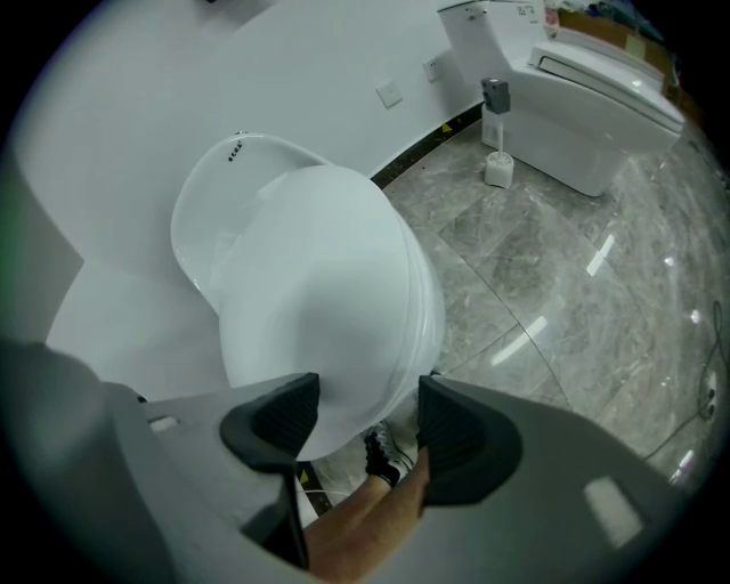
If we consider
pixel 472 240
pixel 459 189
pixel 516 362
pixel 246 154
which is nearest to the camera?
pixel 246 154

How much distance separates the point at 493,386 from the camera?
369mm

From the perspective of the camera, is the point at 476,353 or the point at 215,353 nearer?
the point at 476,353

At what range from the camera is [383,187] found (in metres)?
0.793

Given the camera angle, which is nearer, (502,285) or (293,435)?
(293,435)

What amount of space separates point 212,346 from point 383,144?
1213mm

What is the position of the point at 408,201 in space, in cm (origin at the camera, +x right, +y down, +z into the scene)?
(18.7, -39.8, 70.1)

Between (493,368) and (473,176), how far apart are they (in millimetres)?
724

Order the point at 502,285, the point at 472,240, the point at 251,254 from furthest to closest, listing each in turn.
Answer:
the point at 472,240
the point at 502,285
the point at 251,254

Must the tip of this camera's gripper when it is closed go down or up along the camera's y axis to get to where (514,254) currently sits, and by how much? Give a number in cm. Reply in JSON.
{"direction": "up", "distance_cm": 16.7}

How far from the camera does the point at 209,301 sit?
33.6cm

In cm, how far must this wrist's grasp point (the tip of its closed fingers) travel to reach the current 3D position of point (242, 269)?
23.2

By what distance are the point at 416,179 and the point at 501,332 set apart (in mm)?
723

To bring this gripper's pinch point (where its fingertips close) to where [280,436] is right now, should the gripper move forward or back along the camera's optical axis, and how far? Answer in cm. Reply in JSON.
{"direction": "back", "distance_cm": 5.2}

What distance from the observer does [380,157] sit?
66.2 centimetres

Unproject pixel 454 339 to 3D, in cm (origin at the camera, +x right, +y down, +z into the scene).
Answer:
(25.7, 14.0, 46.3)

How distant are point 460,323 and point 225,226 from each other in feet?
2.234

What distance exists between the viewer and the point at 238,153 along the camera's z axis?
0.259 metres

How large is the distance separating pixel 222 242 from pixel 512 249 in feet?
2.702

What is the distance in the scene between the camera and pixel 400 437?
47.0 cm

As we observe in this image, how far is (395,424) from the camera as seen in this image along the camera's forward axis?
1.613 ft

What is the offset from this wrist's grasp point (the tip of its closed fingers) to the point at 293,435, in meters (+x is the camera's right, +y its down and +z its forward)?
(-0.027, 0.015, -0.043)

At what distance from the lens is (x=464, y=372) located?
0.421 m

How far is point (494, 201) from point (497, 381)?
23.87 inches

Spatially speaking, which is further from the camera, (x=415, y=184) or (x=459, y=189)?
(x=415, y=184)

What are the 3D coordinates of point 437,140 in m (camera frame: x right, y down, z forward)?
(0.357, -0.758, 0.669)

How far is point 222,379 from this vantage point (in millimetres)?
583
